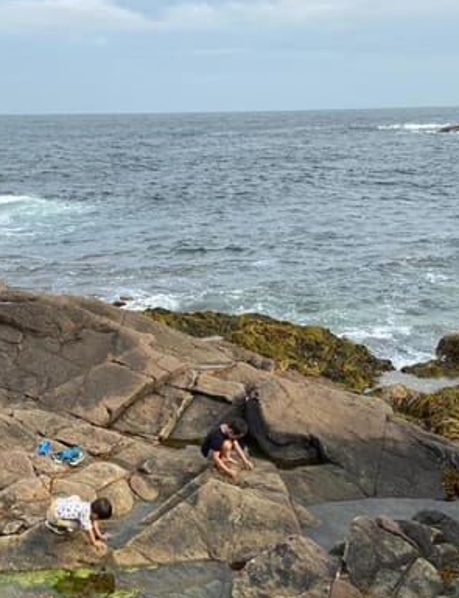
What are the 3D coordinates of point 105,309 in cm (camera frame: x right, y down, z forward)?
(-373, 30, 2339)

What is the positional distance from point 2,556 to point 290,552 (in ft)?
15.8

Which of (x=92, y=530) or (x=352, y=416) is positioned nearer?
(x=92, y=530)

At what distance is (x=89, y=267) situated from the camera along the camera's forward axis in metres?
41.5

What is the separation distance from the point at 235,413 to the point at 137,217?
142 feet

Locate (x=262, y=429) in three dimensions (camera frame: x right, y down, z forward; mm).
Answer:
(732, 2923, 17637)

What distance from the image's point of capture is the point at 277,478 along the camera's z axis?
52.2 feet

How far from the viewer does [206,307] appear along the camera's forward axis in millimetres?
33006

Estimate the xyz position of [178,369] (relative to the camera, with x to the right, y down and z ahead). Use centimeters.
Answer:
(-133, 184, 2029)

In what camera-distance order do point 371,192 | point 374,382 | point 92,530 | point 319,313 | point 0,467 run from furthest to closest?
1. point 371,192
2. point 319,313
3. point 374,382
4. point 0,467
5. point 92,530

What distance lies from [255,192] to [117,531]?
6350 cm

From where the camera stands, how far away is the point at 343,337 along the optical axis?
29.0m

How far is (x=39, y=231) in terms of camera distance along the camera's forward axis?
176ft

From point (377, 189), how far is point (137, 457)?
6280 cm

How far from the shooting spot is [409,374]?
2545 centimetres

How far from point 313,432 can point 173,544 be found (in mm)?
5072

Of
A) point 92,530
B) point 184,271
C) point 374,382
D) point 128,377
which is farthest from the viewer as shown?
point 184,271

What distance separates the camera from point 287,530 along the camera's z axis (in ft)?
46.6

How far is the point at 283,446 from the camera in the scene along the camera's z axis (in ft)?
57.0

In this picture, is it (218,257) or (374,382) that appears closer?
(374,382)

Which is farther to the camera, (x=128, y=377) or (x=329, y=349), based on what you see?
(x=329, y=349)

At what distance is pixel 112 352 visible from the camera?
20.5 meters

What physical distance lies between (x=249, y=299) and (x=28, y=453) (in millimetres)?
19282
